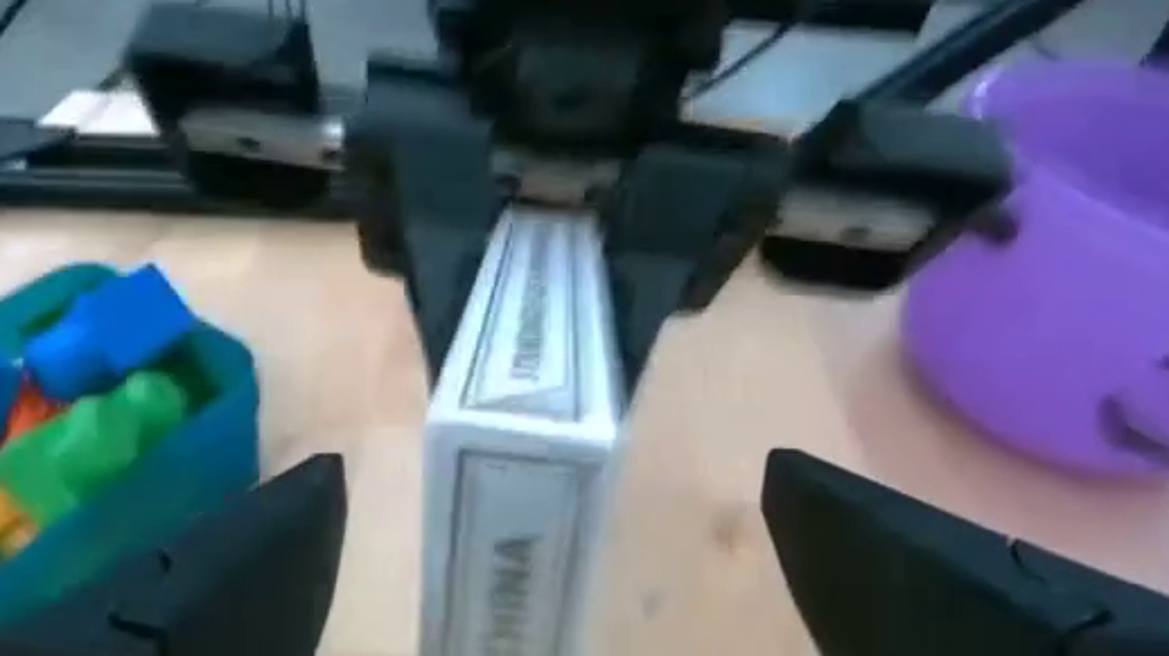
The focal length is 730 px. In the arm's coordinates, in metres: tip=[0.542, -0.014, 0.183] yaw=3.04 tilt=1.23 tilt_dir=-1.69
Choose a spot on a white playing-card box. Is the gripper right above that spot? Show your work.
White playing-card box: at (517, 420)
Spot straight below the gripper: (549, 475)
Offset right in the picture: about -0.008 m
Offset up in the picture: about -0.020 m (measured parallel to the ground, though from here the point appears above the landing spot)
Picture right, in the arm's axes = (cos(yaw), sin(yaw)) = (cos(3.04), sin(3.04)) = (-0.995, 0.101)
Picture up, in the arm's axes = (-sin(yaw), cos(yaw)) = (-0.101, -0.995)
Move = offset right * picture right + offset up * picture up = -0.008 * (-0.995, 0.101) + (-0.020) * (-0.101, -0.995) = (0.010, 0.019) m
Target = tip + move = (0.542, -0.014) + (0.010, 0.019) = (0.552, 0.005) m
Distance to move = sqrt(0.010^2 + 0.019^2) = 0.021 m
Lined up (within 0.02 m)? 0.021 >= 0.02, so no
